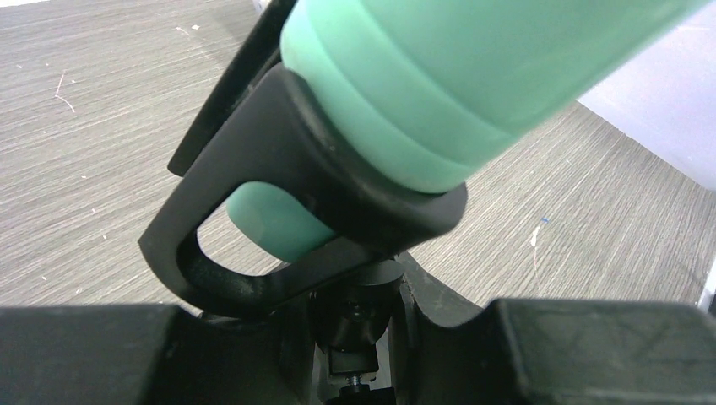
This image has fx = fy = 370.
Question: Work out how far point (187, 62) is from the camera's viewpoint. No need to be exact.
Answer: 40 centimeters

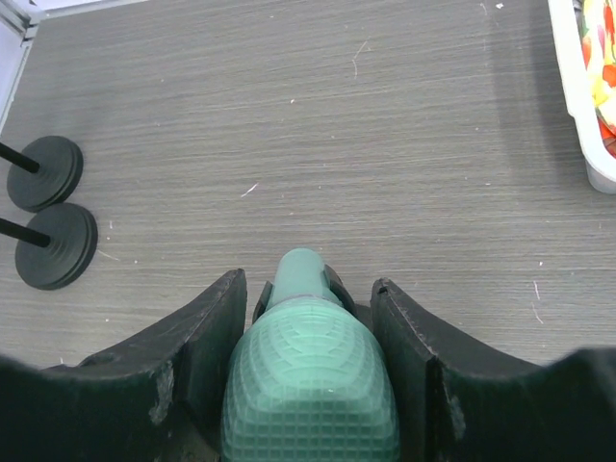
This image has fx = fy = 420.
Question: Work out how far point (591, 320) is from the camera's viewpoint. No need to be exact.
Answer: 34 centimeters

